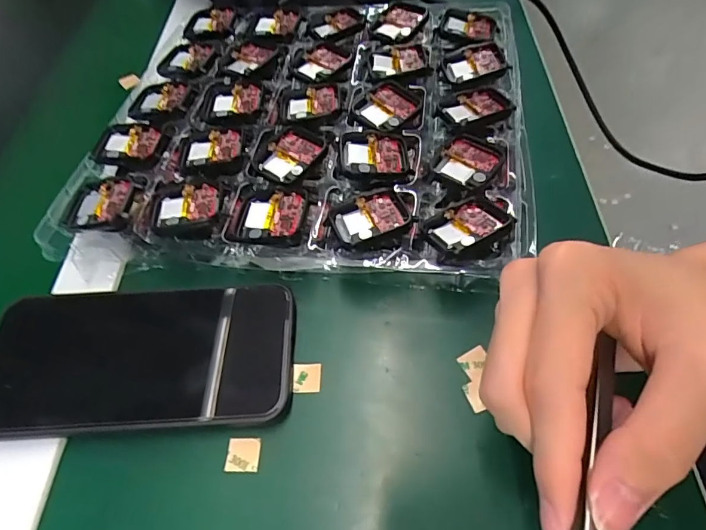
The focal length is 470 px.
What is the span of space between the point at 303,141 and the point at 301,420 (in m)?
0.17

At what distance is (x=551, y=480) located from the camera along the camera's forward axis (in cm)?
15.5

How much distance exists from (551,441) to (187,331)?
0.19 metres

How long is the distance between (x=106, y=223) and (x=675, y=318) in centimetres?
29.1

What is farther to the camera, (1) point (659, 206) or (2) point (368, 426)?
(1) point (659, 206)

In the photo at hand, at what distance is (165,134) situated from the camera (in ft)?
1.09

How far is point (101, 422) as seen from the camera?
23.3 cm

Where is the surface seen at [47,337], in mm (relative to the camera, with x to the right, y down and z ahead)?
(-165, 40, 263)

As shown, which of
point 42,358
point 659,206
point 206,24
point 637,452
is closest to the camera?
point 637,452

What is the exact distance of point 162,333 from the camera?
0.848ft

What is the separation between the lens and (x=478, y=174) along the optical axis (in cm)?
27.8

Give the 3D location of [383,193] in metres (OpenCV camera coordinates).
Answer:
(0.018, -0.041, 0.275)

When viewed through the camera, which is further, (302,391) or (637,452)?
(302,391)

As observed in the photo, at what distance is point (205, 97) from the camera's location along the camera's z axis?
359 millimetres

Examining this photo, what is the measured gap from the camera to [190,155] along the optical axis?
0.31 metres

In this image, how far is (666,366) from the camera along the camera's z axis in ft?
0.52

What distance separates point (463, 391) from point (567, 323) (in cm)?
8.7

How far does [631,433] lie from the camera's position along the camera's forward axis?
0.15 m

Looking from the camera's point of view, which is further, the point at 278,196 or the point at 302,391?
the point at 278,196

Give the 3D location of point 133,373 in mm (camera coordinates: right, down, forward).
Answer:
(-113, 56, 249)

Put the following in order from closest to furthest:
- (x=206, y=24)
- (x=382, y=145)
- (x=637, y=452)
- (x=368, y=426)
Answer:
(x=637, y=452), (x=368, y=426), (x=382, y=145), (x=206, y=24)

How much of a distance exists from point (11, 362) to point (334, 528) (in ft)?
0.62

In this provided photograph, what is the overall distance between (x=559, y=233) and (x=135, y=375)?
269 mm
